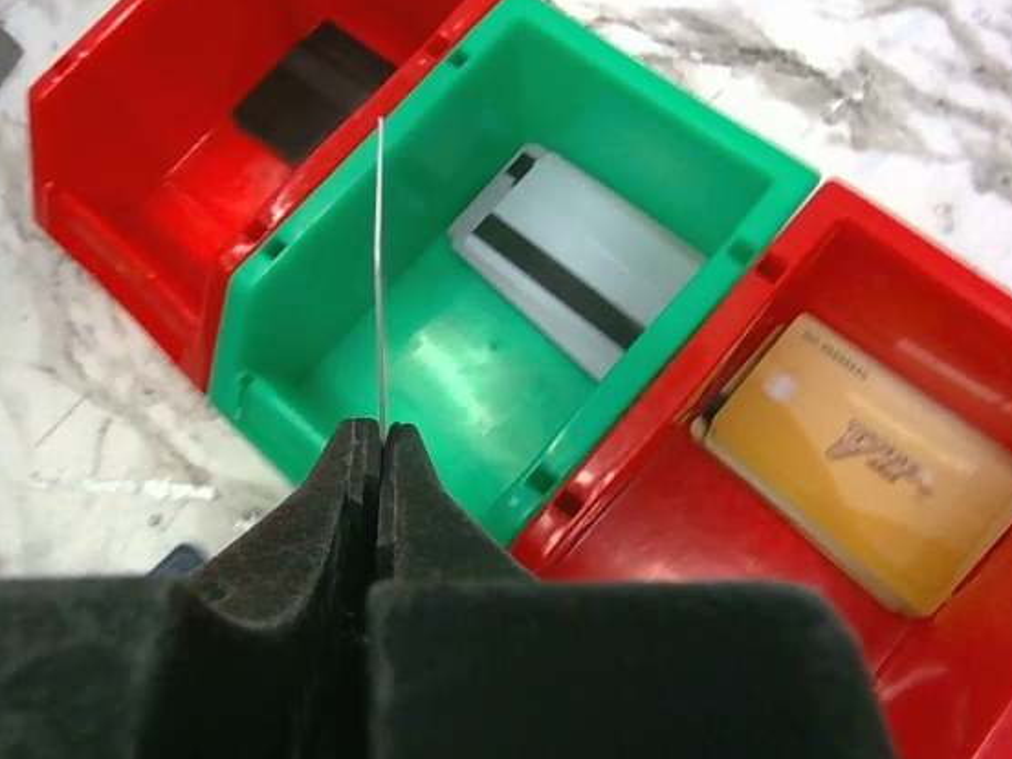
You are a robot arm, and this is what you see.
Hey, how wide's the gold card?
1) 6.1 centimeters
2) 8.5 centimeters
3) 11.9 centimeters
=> 1
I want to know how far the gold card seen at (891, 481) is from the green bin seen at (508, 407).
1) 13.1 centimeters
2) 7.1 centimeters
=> 1
